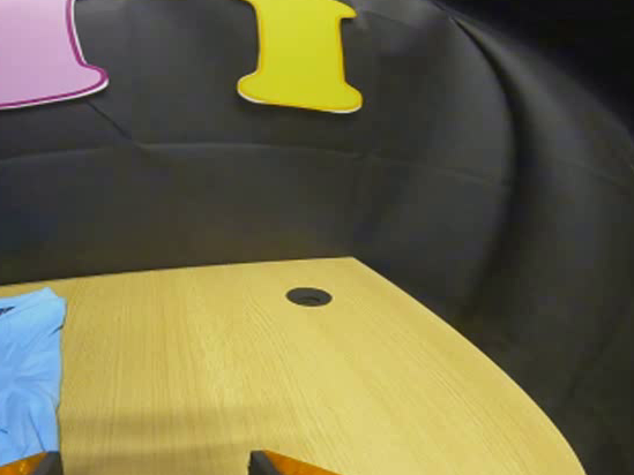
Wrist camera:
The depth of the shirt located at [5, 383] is 18.1 centimetres.
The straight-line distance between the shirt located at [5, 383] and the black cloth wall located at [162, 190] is 33.5 centimetres.
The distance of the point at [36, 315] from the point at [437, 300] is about 69.4 centimetres.
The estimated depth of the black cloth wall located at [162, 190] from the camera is 43.5 centimetres.
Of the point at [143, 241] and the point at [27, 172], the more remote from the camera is the point at [143, 241].
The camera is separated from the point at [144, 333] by 31.4 centimetres.
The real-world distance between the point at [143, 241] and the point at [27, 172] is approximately 20.8 centimetres.
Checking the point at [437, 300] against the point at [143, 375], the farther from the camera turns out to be the point at [437, 300].
